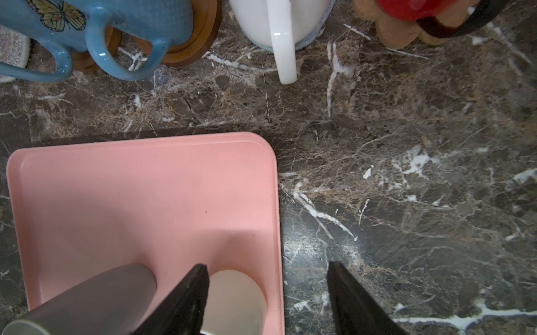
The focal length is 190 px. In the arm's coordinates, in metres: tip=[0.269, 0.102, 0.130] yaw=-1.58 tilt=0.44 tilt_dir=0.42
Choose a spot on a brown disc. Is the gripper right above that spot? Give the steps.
Brown disc: at (183, 54)
Where the gripper would land: (287, 206)
Offset right in the picture ≈ -0.113 m
Offset up in the picture ≈ 0.159 m
Picture right, in the arm's axes = (cos(yaw), sin(yaw)) = (cos(-1.58), sin(-1.58)) = (-0.009, -1.000)
Picture up, in the arm's axes = (-sin(yaw), cos(yaw)) = (1.000, -0.009)
Move = offset right × picture right + offset up × picture up = -0.113 × (-0.009, -1.000) + 0.159 × (1.000, -0.009) = (0.160, 0.112) m
New position = tip + move = (0.269, 0.102) + (0.160, 0.112) = (0.429, 0.214) m
Distance to move = √(0.160² + 0.112²) = 0.195 m
Lined up (within 0.02 m)? 0.195 ≥ 0.02, so no
